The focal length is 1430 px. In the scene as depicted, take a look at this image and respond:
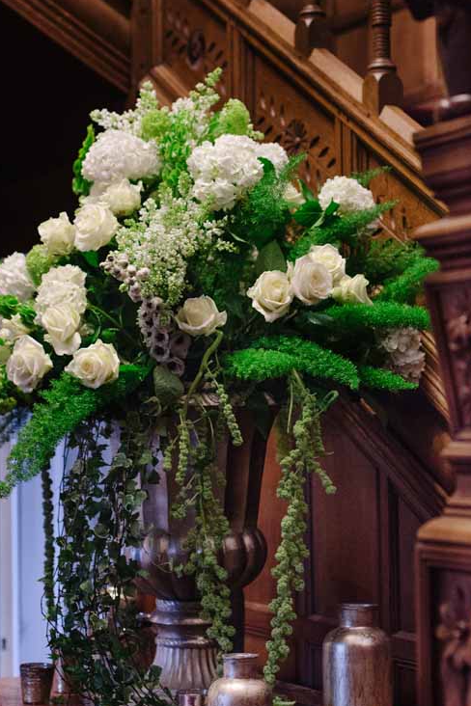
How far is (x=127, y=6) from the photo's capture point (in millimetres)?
3383

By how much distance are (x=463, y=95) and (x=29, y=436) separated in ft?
3.98

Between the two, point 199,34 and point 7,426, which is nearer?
point 7,426

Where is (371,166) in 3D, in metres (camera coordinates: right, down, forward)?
(0.25, -0.35, 2.65)

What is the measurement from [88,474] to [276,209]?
528 millimetres

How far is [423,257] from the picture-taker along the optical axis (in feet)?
7.97

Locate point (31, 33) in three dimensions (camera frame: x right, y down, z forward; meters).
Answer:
(-0.48, -0.74, 3.31)

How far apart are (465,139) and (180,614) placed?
4.65 feet

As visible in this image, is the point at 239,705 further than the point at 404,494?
No

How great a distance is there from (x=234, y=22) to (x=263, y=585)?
1.23 m

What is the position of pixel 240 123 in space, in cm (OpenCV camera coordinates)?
(1, -40, 249)

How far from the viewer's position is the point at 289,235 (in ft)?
8.30

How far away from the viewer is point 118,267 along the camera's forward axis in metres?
2.30

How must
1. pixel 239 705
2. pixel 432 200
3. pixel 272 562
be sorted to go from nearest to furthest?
pixel 239 705 < pixel 432 200 < pixel 272 562

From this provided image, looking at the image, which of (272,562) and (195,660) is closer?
(195,660)

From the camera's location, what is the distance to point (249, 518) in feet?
8.06

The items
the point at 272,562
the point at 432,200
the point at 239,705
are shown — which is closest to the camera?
the point at 239,705

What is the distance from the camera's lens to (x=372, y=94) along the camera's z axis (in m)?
2.66

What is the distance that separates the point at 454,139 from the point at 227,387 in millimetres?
1142

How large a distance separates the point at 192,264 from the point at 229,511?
426 millimetres

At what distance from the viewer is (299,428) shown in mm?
2158

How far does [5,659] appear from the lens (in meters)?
4.97

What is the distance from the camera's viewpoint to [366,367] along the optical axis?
2.32m
